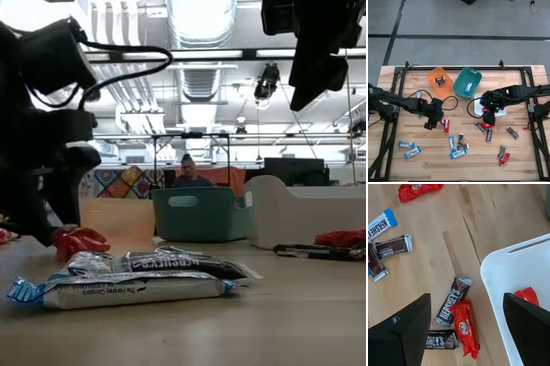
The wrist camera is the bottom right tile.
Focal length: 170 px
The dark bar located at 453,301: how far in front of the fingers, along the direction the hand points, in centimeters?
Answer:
13.6 centimeters more.
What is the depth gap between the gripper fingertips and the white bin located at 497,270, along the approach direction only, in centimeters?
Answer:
Estimated 15.1 centimeters.
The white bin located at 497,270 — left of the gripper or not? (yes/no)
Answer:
No
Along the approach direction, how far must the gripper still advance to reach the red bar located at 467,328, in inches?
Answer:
Still 4.1 inches.
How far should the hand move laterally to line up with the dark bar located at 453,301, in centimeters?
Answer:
1.5 centimeters to the left, roughly.
